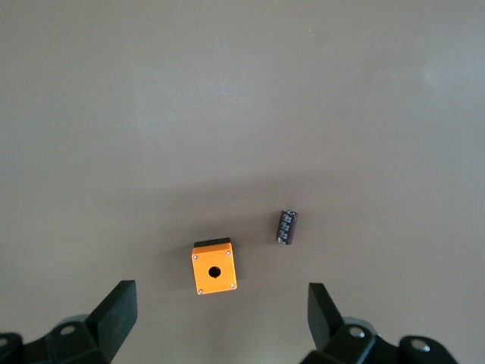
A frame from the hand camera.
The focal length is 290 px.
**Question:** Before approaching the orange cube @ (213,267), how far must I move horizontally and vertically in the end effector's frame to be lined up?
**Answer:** It's 42 mm to the left and 135 mm down.

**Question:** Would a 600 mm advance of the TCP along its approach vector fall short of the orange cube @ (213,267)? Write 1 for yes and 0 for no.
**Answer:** 0

